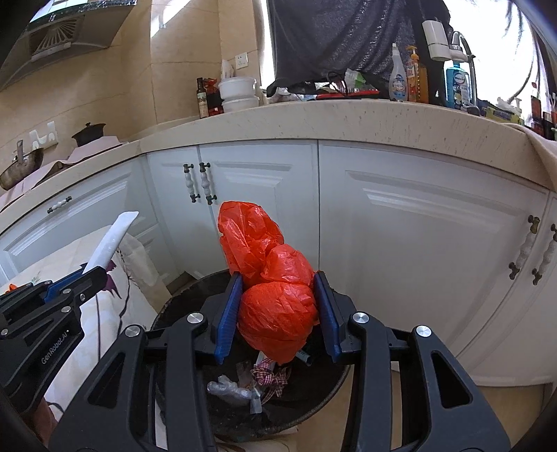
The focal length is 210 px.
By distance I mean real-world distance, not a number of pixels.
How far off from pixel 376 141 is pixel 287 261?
0.240 meters

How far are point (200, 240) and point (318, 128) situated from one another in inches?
23.46

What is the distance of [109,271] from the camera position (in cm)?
25.1

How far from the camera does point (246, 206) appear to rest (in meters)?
0.134

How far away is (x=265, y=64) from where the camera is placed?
0.888 metres

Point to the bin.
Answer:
(313,403)

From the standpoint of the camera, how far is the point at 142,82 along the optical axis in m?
0.725

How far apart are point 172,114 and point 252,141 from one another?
2.313ft

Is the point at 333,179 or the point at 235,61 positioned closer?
the point at 333,179

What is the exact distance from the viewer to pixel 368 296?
42.1 cm

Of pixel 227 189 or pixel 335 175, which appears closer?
pixel 335 175

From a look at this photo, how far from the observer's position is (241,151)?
0.438m

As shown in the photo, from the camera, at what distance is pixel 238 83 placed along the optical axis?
0.802m

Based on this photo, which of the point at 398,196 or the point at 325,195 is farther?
the point at 325,195

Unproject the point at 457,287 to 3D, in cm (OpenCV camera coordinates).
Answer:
(33.0, 11.8, 28.4)

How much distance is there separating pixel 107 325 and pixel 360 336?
0.827 feet

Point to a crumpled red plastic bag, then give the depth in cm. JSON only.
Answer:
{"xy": [274, 284], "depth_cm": 9.9}

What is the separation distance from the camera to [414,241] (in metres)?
0.312

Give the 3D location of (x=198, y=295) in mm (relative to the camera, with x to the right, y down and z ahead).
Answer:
(-133, 116, 322)
